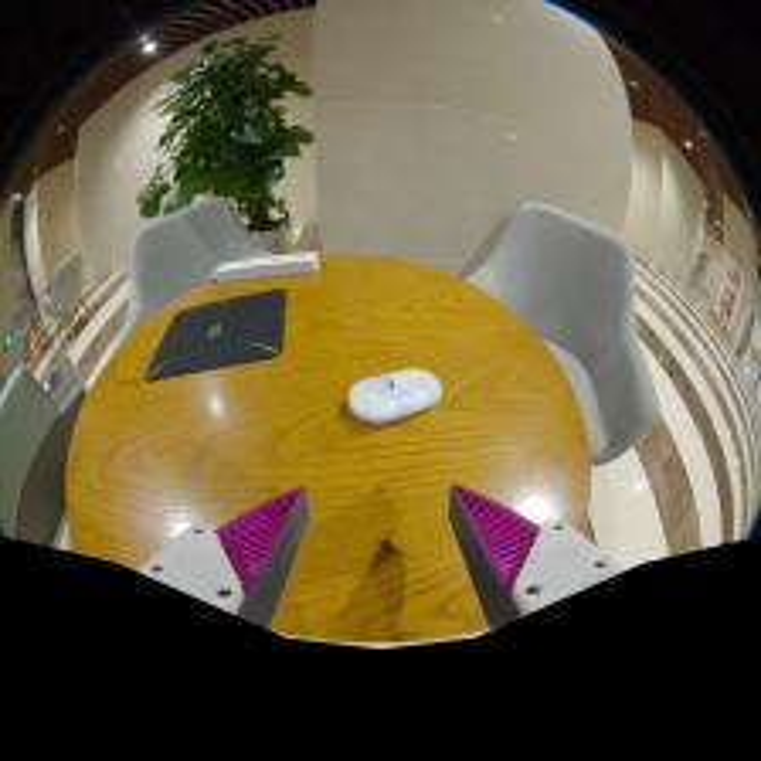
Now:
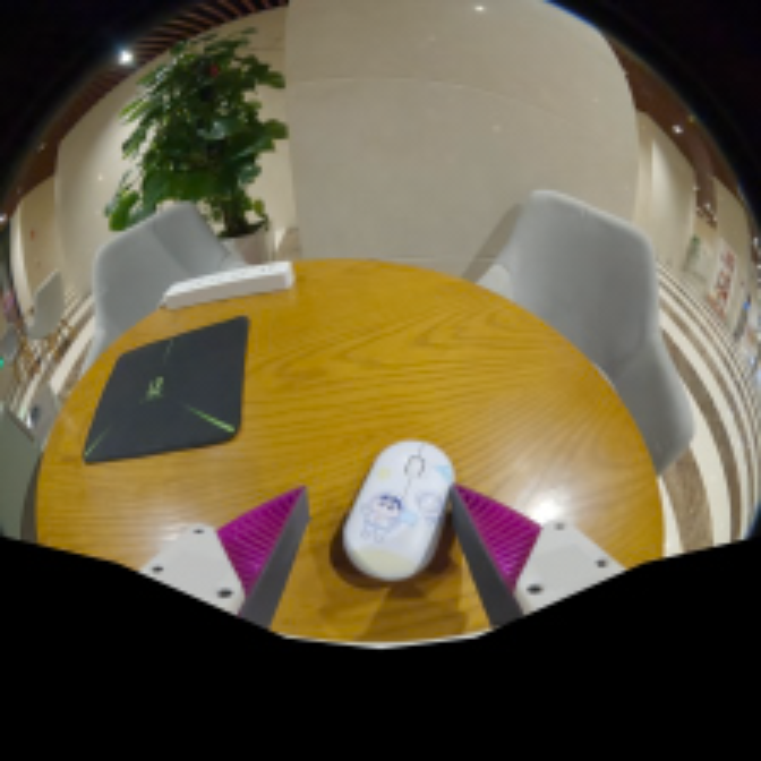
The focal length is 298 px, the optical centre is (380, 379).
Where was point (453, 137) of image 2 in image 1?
[454, 155]
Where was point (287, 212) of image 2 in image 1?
[307, 211]
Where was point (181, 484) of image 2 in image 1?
[237, 382]
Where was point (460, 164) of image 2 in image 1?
[459, 179]
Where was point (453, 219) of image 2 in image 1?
[451, 225]
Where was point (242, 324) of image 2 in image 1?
[282, 293]
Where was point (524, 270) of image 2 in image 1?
[510, 271]
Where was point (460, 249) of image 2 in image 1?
[457, 252]
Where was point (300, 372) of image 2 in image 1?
[323, 322]
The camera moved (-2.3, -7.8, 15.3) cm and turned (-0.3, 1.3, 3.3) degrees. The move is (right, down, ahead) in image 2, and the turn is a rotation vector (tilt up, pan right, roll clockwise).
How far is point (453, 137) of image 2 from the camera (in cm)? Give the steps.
Same point in image 1: (454, 155)
Lens distortion: too large to triangulate
Depth by eye ≈ 62.4 cm
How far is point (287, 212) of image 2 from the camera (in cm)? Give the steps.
Same point in image 1: (307, 211)
Lens distortion: too large to triangulate
Depth by eye ≈ 320.0 cm
